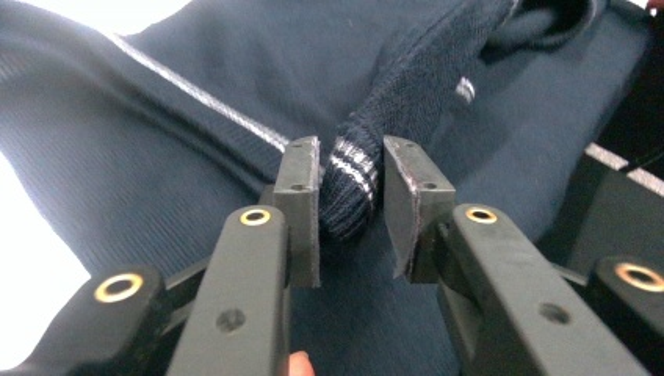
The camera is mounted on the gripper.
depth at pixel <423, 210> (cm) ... 8.1
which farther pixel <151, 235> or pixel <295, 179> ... pixel <151, 235>
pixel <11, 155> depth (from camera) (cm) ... 12.6
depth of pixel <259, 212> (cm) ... 7.5
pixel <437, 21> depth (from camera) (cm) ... 14.9
